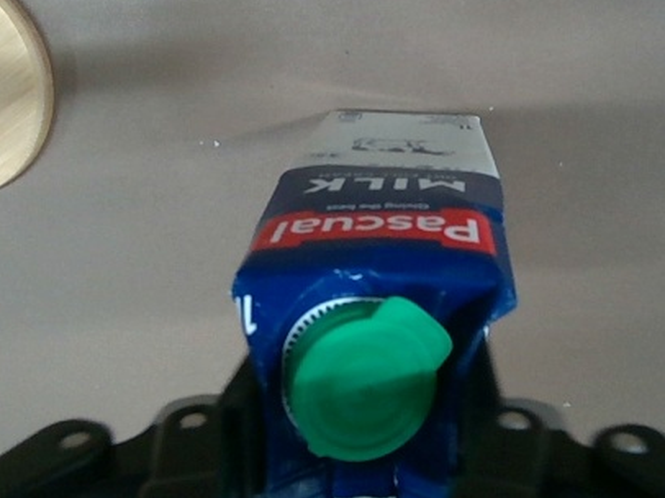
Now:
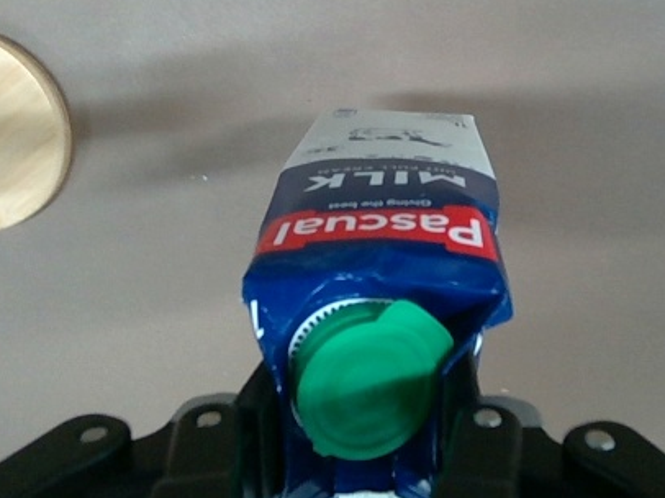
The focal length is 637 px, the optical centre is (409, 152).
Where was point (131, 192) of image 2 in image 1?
[127, 159]
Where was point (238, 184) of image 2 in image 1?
[256, 153]
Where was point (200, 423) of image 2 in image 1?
on the gripper
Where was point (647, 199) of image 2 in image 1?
out of view
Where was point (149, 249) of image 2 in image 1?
[148, 229]
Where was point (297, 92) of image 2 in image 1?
[332, 41]
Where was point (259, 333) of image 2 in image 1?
moved
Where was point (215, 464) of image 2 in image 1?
on the gripper
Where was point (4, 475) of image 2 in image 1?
on the gripper
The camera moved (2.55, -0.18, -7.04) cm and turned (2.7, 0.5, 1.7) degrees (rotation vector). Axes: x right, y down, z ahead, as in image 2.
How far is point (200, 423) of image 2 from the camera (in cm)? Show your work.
Match in image 1: it moves with the camera, so can't triangulate
Estimated depth ≈ 11.6 cm
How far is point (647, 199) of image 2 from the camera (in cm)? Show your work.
Match in image 1: out of view, so can't triangulate
Estimated depth ≈ 37.9 cm
